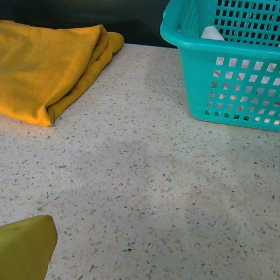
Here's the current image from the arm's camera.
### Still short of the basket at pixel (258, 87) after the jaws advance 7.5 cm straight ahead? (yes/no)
Yes.

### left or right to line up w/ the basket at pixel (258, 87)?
Right for the basket at pixel (258, 87).

